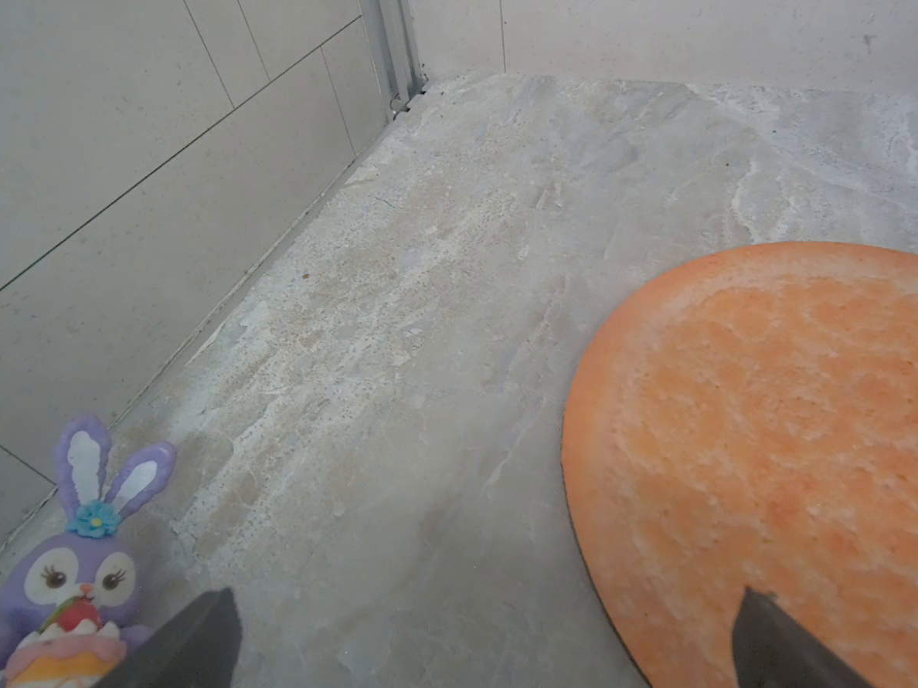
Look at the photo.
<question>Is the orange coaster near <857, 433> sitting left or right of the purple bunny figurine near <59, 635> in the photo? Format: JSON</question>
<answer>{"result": "right"}</answer>
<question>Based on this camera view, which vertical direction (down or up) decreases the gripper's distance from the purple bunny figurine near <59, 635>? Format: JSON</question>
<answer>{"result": "down"}</answer>
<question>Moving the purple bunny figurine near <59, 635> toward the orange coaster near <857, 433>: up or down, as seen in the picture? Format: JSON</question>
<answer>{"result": "up"}</answer>
